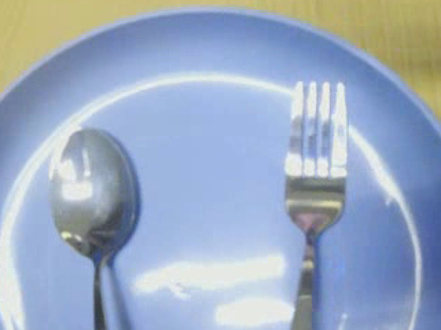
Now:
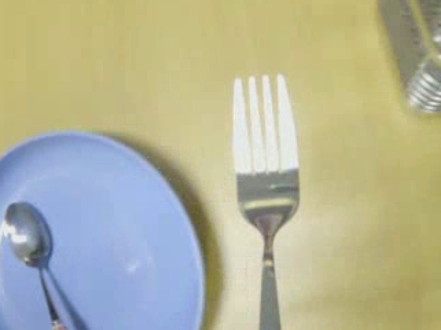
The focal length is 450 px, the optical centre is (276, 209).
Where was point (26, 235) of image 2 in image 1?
[93, 189]
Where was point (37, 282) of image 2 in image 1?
[86, 279]
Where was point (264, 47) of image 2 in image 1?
out of view
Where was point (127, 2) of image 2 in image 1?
out of view
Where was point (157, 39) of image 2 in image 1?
out of view
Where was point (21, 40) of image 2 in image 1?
out of view
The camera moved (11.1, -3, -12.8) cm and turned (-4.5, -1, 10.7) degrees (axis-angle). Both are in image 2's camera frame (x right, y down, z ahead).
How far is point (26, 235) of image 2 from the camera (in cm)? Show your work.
Same point in image 1: (93, 189)
Lens distortion: too large to triangulate
Depth ≈ 29.2 cm
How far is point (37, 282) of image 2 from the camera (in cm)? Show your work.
Same point in image 1: (86, 279)
Lens distortion: too large to triangulate
Depth ≈ 29.8 cm
